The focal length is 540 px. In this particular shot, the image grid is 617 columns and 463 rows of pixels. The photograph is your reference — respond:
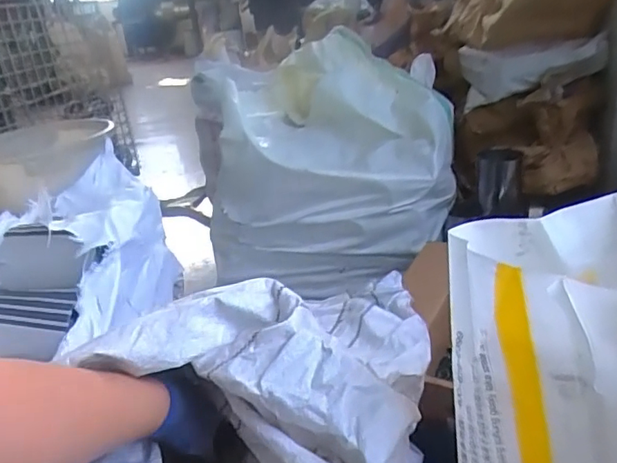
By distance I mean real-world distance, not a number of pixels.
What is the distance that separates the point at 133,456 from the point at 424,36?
5.363 feet

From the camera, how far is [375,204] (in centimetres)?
109.7

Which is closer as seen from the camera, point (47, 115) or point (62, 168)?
point (62, 168)

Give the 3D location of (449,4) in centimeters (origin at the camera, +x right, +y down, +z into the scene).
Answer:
(50.6, -81.5, 193.8)

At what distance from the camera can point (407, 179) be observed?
41.98 inches

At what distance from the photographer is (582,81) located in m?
1.470

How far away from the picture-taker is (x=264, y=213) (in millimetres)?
1188

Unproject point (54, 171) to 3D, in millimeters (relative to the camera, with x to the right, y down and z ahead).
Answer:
(-650, -153, 1381)

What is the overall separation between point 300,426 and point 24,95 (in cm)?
208.1

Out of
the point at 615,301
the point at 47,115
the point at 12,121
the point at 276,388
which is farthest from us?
the point at 47,115

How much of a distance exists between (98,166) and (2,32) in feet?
4.405

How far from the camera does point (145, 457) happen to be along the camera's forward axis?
1.898 feet

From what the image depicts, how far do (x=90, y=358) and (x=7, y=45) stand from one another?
6.386 feet

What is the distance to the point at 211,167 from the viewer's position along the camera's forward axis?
1.876m

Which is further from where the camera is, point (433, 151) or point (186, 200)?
point (186, 200)

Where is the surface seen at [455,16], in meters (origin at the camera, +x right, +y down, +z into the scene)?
(0.531, -0.774, 1.948)

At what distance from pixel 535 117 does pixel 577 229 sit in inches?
44.34

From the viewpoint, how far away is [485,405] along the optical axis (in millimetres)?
416

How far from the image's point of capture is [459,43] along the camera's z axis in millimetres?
1805

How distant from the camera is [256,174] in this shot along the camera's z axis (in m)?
1.153

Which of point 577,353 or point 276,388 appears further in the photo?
point 276,388

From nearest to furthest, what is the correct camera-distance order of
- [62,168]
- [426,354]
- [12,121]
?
[426,354], [62,168], [12,121]

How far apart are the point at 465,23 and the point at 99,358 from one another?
5.243 feet
